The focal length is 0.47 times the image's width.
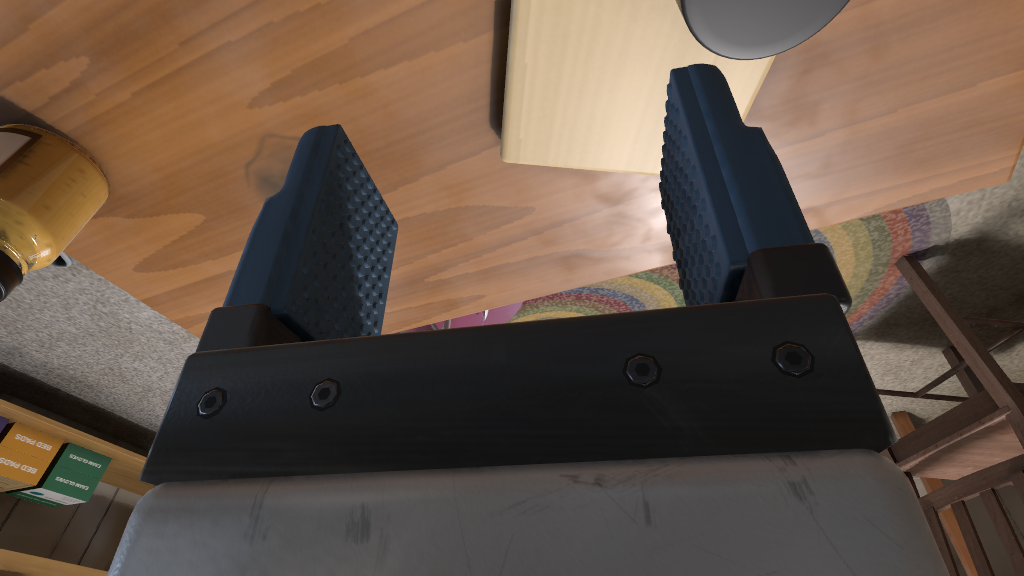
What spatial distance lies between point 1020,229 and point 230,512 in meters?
1.819

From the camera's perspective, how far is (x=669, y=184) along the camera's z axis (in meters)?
0.119

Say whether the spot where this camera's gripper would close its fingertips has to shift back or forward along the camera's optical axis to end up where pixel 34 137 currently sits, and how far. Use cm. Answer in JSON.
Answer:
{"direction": "forward", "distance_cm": 14.7}

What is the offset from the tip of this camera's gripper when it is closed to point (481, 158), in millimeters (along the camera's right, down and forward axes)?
(-18, -42, 162)

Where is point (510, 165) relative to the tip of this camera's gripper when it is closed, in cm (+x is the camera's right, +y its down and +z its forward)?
(-0.1, -3.9, 16.5)

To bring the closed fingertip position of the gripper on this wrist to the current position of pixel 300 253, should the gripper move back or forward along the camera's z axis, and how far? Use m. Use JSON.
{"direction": "back", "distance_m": 0.031}

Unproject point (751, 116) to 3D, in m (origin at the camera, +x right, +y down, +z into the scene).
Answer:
(0.126, -0.090, 0.263)

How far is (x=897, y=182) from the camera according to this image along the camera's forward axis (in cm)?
29.2

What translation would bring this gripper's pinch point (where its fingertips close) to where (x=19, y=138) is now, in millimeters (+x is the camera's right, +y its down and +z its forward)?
(-267, -48, 143)

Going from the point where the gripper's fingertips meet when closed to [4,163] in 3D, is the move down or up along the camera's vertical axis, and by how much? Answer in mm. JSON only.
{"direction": "up", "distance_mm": 32}

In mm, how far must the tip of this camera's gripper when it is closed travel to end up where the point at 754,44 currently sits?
72

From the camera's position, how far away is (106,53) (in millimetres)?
249

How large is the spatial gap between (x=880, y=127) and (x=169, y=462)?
0.331 meters

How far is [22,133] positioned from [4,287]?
87 mm

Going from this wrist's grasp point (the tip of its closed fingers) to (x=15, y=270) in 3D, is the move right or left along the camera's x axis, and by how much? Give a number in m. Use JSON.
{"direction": "left", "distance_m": 0.255}

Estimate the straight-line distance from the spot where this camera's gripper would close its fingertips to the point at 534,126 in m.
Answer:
0.134

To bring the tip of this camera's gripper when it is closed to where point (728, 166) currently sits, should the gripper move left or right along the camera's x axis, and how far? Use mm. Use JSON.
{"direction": "right", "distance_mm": 38}

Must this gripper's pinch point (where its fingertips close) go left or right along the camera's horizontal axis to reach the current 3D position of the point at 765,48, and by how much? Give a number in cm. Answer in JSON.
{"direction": "right", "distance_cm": 6.8}

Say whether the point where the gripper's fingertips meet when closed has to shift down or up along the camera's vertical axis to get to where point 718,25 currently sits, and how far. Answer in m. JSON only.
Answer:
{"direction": "up", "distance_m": 0.035}

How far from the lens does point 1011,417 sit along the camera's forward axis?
1.086 meters
